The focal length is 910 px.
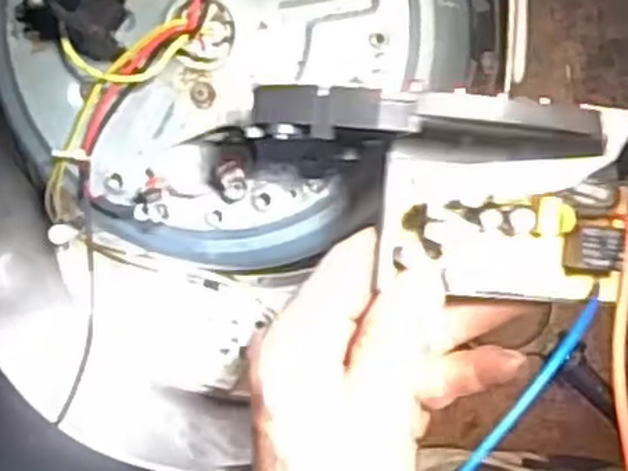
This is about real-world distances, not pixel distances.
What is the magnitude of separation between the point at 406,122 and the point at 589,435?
335 mm

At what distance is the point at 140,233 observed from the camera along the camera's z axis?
0.413 metres

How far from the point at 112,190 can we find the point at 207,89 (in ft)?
0.202

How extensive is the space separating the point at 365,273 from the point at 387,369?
3.9cm

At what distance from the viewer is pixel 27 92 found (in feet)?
1.317

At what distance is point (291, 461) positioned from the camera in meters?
0.293

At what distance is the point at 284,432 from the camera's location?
295 mm

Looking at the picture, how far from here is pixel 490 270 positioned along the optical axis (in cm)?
31.6

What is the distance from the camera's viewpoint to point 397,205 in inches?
12.20

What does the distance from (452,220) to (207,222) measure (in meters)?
0.125

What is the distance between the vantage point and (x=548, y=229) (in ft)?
1.018

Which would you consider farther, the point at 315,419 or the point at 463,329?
the point at 463,329

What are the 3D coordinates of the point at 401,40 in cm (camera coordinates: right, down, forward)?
(3.6, -8.1, 37.4)

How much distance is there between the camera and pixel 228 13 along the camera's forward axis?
0.382 metres

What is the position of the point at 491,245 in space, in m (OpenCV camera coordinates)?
(0.062, 0.004, 0.316)

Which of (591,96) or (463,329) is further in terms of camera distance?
(591,96)

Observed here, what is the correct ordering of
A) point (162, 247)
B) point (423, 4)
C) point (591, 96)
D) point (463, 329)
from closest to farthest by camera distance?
point (463, 329), point (423, 4), point (162, 247), point (591, 96)

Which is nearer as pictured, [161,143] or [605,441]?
[161,143]

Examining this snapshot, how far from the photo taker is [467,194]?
311 millimetres

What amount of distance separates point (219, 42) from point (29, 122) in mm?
92

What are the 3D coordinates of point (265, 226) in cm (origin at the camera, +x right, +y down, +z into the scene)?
(-2.1, -0.4, 40.0)

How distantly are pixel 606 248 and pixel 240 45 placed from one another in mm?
174

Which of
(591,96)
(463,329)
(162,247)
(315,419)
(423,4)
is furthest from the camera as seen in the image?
(591,96)
